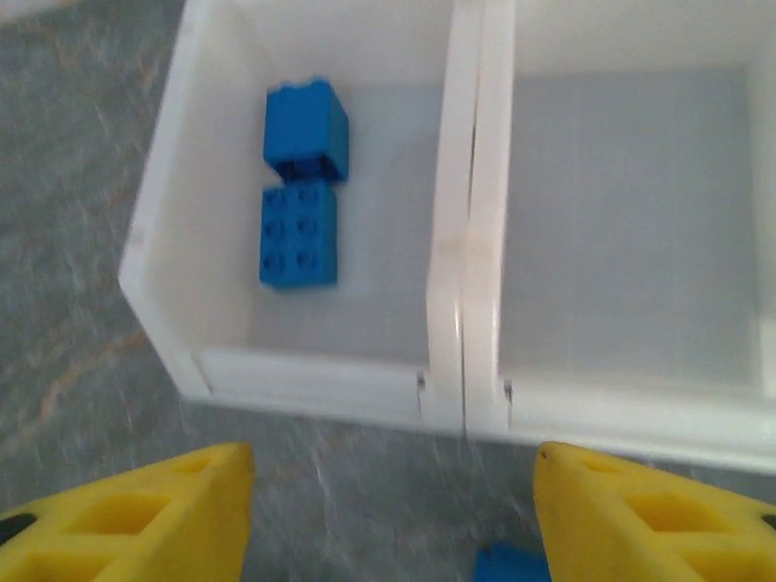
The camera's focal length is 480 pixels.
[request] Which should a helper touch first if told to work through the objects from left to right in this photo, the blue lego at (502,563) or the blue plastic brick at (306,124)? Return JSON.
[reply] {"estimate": "the blue plastic brick"}
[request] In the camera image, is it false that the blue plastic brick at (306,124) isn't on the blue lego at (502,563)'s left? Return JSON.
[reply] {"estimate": "yes"}
